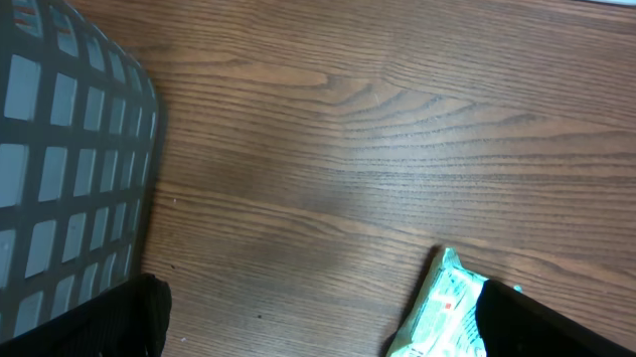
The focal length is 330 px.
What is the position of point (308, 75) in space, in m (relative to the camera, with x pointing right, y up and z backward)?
(-0.009, 0.091, -0.291)

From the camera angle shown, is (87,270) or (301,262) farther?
(301,262)

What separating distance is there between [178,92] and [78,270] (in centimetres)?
17.0

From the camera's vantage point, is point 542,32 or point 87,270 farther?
point 542,32

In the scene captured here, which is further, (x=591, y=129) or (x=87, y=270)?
(x=591, y=129)

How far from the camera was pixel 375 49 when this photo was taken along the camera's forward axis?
0.948ft

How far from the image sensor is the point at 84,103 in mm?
167

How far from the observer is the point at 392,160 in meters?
0.29

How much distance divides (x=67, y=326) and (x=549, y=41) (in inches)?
14.49

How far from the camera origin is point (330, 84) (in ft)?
0.95

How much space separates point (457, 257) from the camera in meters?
0.27

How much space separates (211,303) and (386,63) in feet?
0.88

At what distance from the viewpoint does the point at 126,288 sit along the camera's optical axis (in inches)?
3.21

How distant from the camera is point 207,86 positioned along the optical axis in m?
0.29

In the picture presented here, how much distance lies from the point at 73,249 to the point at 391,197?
0.23m

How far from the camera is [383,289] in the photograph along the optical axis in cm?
29.4

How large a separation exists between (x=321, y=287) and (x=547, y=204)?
21.5 cm

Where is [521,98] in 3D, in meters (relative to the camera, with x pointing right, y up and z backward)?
(0.180, 0.071, -0.286)

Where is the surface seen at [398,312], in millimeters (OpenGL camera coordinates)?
(72, -121, -294)

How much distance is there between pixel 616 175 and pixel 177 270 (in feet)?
1.32

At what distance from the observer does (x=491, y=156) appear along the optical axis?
0.946 feet
